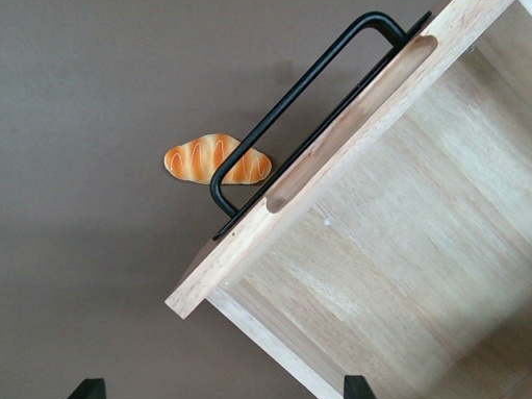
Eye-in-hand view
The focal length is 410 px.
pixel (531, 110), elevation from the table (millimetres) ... 178
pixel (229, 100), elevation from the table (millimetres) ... 0
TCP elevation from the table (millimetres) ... 369
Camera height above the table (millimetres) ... 520
